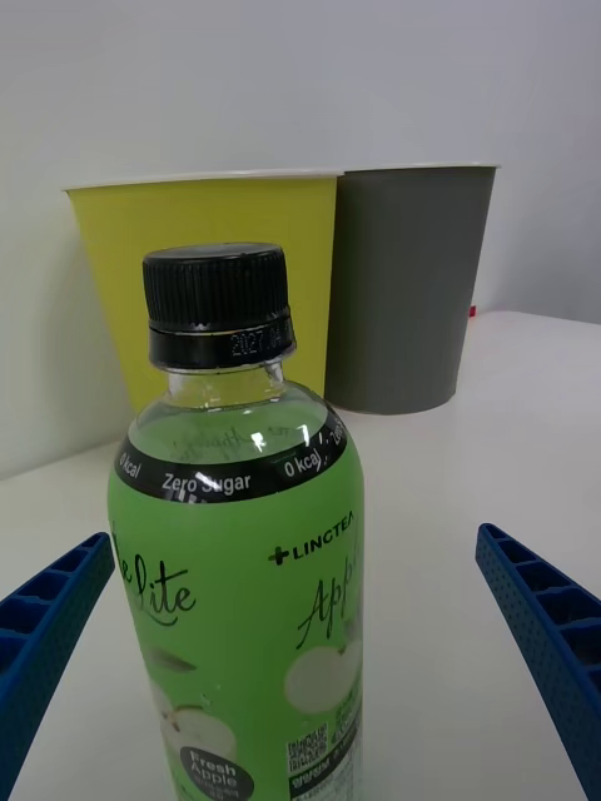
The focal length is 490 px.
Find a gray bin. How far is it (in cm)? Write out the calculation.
Location: (406, 265)
Edge pixels: (401, 412), (417, 168)
Size in the image = √((417 − 401)² + (412 − 168)²) = 245 px
Physical size ≈ 22.8 cm
Depth = focal length × physical size / size in the image = 490 × 22.8 / 245 = 45.6 cm
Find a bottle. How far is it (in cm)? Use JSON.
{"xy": [237, 527], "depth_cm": 9.7}
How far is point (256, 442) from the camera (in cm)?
10.1
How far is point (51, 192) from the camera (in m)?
0.393
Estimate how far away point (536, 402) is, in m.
0.512
